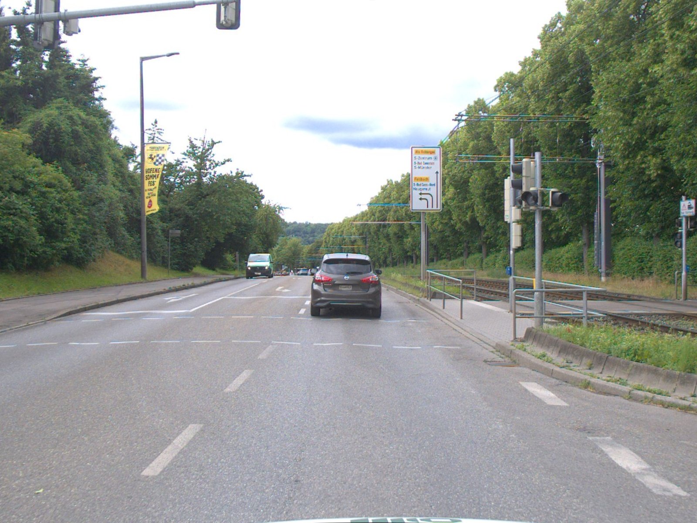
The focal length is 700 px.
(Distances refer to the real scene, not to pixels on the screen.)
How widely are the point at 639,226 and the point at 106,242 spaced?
25079mm

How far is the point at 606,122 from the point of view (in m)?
29.6

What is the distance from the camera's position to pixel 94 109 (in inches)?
1600

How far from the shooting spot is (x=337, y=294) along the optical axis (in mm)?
16542

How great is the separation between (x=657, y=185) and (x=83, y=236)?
24.6m

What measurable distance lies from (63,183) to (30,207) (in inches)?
151

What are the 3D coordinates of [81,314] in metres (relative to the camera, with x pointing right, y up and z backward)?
(-7.10, -1.33, -18.94)

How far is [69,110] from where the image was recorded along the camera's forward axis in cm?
3226

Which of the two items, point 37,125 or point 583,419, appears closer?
point 583,419

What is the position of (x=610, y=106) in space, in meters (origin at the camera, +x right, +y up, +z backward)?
(11.64, 6.58, -30.85)

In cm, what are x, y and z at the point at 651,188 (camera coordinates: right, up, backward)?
(1280, 294, -2929)

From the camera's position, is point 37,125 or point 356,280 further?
point 37,125

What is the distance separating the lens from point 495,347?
12371 mm

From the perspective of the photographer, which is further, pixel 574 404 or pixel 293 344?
pixel 293 344

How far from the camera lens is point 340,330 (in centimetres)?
1456

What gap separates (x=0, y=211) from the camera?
75.7 feet

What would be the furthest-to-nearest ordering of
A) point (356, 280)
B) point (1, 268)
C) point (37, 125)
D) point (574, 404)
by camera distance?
point (37, 125)
point (1, 268)
point (356, 280)
point (574, 404)

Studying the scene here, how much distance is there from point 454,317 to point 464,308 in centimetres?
219

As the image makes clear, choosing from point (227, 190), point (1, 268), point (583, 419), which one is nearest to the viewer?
point (583, 419)

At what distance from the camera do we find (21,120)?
32.1 meters

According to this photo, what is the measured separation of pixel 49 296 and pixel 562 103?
27.9 m

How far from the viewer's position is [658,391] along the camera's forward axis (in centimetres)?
799

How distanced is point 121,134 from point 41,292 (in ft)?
64.3
